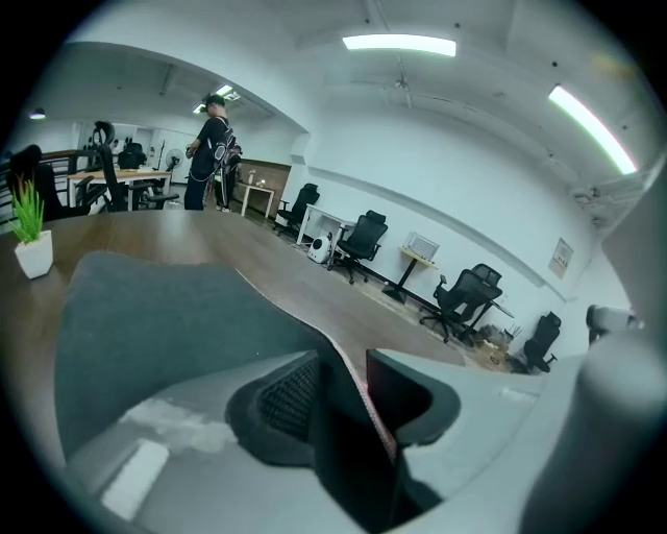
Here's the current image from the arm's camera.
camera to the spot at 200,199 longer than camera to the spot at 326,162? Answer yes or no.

no

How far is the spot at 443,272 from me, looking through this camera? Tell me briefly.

Roughly 2.19 metres from the viewpoint.

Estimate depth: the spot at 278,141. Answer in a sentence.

The camera is 2.90 metres from the spot at 278,141.

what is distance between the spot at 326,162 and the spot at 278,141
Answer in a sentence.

My estimate is 1.57 metres.

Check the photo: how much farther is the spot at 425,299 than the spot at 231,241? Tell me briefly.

Close to 2.08 metres.

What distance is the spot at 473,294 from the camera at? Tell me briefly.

Roughly 1.35 metres.

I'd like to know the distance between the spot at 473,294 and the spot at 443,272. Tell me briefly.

Straight line: 0.89 metres.

